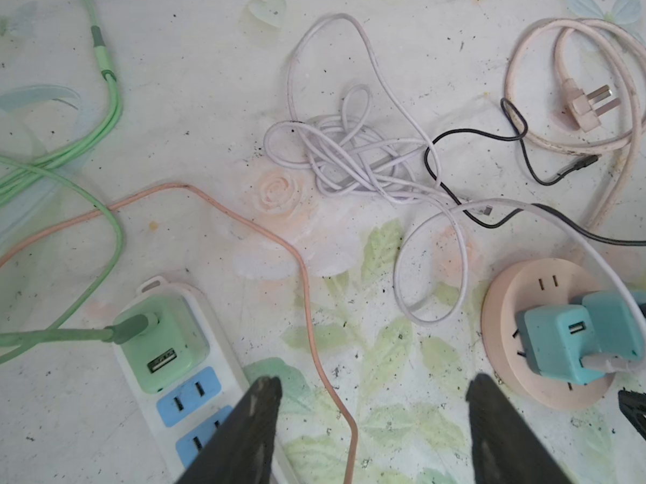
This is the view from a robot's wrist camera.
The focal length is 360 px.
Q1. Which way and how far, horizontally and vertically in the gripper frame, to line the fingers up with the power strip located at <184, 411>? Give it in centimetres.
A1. left by 10.9 cm, down by 11.4 cm

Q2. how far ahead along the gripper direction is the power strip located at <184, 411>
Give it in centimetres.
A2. 7.5 cm

